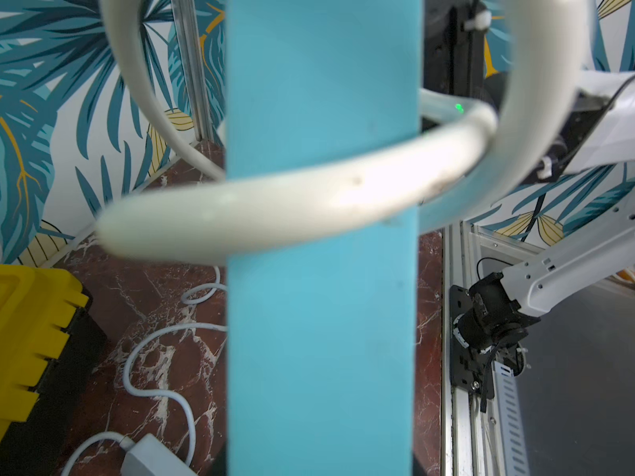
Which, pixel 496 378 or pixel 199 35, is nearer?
pixel 496 378

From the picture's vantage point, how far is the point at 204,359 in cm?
42.1

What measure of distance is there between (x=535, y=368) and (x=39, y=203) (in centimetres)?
94.1

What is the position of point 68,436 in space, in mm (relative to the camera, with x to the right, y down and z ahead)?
(-322, 240, 339)

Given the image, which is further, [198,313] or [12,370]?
[198,313]

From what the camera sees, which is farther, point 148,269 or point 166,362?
point 148,269

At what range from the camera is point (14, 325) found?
9.84 inches

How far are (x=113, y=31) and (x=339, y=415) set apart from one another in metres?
0.10

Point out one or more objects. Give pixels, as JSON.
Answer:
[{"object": "thick white cord", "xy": [283, 206]}]

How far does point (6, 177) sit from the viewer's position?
402mm

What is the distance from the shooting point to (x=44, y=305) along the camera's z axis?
0.28 meters

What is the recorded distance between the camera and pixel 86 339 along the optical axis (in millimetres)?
357

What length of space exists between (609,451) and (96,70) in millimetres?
1067

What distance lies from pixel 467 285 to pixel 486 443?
28.3 cm

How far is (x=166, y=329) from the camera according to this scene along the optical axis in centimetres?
43.5

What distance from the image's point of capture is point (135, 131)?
23.24 inches

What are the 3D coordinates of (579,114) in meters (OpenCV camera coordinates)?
(0.188, -0.083, 0.194)

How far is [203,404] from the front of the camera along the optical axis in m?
0.39
